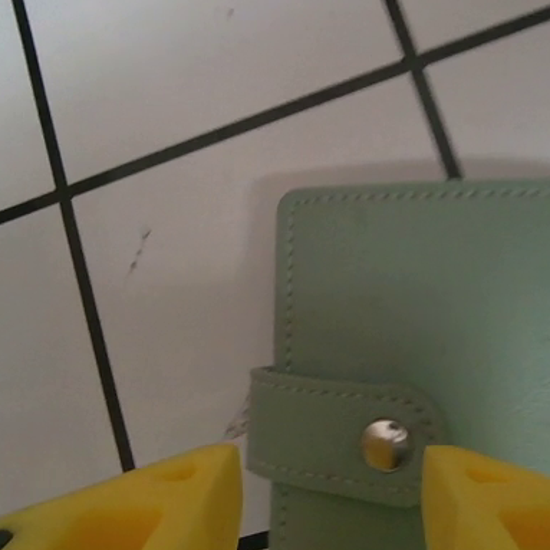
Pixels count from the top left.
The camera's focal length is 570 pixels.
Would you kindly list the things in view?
There is a green wallet-like item with a metal snap, a white tiled surface with dark grout lines, and two yellow gripper fingers.
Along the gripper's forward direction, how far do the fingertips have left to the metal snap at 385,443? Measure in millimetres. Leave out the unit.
14
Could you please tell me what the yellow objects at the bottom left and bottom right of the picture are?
The gripper's fingers.
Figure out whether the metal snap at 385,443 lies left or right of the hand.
right
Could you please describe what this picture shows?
A green, stitched, wallet-like item with a snap strap lies on a white tiled surface with dark grout lines, with two yellow gripper fingers reaching in from the bottom edge.
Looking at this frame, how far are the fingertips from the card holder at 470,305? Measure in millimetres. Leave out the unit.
45
